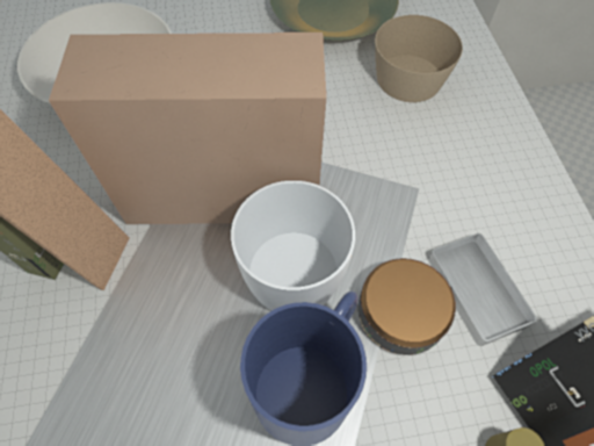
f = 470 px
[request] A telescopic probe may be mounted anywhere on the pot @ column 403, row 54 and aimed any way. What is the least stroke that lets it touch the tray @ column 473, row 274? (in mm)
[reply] 191
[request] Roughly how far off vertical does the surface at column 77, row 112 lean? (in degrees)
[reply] 0
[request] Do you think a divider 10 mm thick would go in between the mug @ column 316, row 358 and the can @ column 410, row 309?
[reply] Yes.
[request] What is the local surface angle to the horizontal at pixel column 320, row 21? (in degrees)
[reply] 0
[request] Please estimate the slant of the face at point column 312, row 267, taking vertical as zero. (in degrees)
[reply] 90
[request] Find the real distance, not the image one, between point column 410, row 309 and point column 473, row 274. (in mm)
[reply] 99
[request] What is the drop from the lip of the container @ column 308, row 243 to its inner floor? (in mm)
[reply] 82
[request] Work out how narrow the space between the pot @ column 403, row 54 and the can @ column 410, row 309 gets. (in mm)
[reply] 225
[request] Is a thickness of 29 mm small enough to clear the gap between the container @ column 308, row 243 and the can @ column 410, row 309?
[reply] No.
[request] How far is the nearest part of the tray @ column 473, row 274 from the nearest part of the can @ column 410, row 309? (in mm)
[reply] 9
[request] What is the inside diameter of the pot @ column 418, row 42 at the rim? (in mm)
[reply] 102
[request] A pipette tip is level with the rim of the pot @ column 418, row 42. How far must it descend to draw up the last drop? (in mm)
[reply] 54
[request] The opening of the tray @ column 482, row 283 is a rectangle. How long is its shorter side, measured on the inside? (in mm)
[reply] 55
